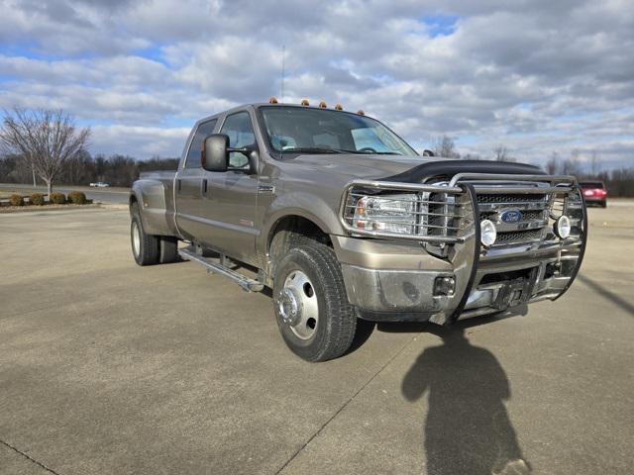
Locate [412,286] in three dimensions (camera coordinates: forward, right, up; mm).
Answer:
(2838, 570, -292)

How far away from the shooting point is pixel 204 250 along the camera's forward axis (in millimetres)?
6582

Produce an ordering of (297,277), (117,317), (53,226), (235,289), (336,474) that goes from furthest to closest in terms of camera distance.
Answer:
(53,226) → (235,289) → (117,317) → (297,277) → (336,474)

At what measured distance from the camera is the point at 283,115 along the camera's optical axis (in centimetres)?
448

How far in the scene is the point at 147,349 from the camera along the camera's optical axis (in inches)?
146

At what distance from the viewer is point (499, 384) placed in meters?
3.17

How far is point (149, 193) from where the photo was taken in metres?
6.49

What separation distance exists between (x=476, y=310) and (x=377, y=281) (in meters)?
0.78

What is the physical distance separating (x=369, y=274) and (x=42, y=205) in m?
24.9

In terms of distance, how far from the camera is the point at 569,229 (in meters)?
3.46

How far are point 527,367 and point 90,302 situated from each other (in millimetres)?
4262

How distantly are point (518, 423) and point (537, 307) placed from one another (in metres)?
2.72

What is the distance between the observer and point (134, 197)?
6949 mm

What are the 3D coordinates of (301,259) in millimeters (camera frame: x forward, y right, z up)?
(3359, -108, -157)

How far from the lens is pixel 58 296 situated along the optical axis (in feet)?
17.5

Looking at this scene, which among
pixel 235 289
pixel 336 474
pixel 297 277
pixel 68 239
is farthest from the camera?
pixel 68 239

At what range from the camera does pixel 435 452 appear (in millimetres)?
2383

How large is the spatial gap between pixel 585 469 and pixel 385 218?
1.62 m

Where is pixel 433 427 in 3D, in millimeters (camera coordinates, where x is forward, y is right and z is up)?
(2617, 640, -1049)

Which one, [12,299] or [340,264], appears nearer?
[340,264]

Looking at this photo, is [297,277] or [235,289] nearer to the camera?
[297,277]

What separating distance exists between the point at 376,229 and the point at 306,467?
1.38 metres
